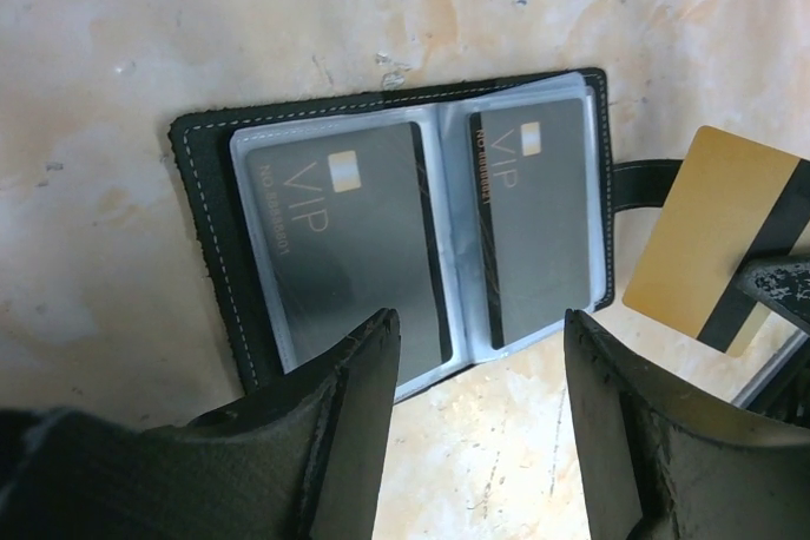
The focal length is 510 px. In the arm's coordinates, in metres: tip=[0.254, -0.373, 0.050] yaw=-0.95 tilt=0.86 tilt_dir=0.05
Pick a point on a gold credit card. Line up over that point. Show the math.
Gold credit card: pixel (753, 203)
Where the gripper would land: (432, 300)
Offset right in the image ≈ 0.105 m
Offset up in the image ≈ 0.034 m
Image right, in the arm's axes = (cos(yaw), sin(yaw)) = (cos(-0.95), sin(-0.95)) = (0.582, -0.813)
Image up, in the arm's axes = (-sin(yaw), cos(yaw)) = (0.813, 0.582)
Move = offset right × image right + offset up × image up = 0.105 × (0.582, -0.813) + 0.034 × (0.813, 0.582) = (0.089, -0.066) m
New position = tip + move = (0.254, -0.373) + (0.089, -0.066) = (0.343, -0.439) m
Distance to move = √(0.089² + (-0.066)²) = 0.111 m
Lined up to begin with (within 0.02 m)? 0.111 ≥ 0.02, so no
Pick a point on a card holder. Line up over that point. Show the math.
Card holder: pixel (400, 218)
Where the gripper would land: (432, 300)
Offset right in the image ≈ -0.012 m
Offset up in the image ≈ 0.030 m
Image right, in the arm's axes = (cos(yaw), sin(yaw)) = (cos(-0.95), sin(-0.95)) = (0.582, -0.813)
Image up, in the arm's axes = (-sin(yaw), cos(yaw)) = (0.813, 0.582)
Move = offset right × image right + offset up × image up = -0.012 × (0.582, -0.813) + 0.030 × (0.813, 0.582) = (0.017, 0.027) m
New position = tip + move = (0.254, -0.373) + (0.017, 0.027) = (0.271, -0.346) m
Distance to move = √(0.017² + 0.027²) = 0.032 m
Lined up to begin with (within 0.02 m)? 0.032 ≥ 0.02, so no
